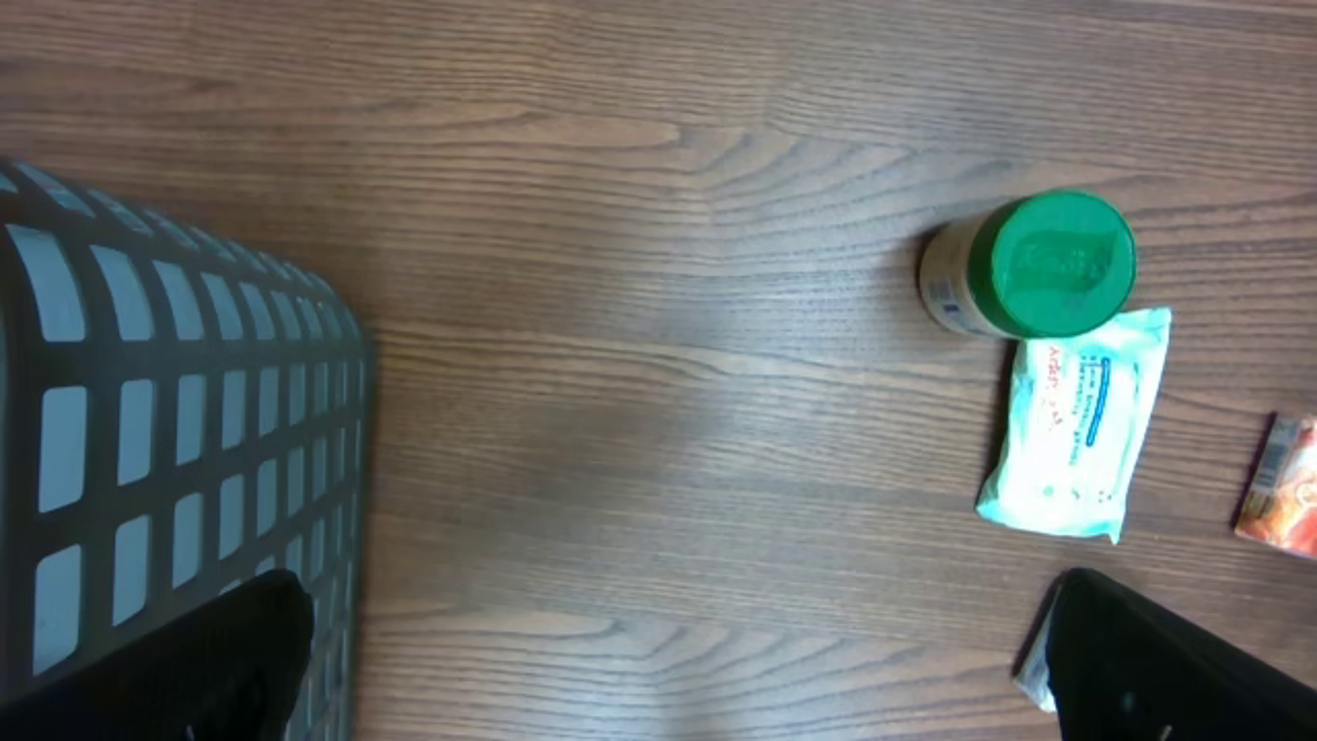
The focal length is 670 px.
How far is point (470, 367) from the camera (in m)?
0.38
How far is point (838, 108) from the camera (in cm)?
37.0
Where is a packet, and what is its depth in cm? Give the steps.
Pixel: (1085, 379)
Edges: (1011, 397), (1145, 432)
Size in pixels = sqrt((1145 - 1011)**2 + (432 - 397)**2) = 138 px
Physical size ~ 7.3 cm
Distance = focal length * physical size / size in pixels = 670 * 7.3 / 138 = 35.4 cm
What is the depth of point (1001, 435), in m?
0.38
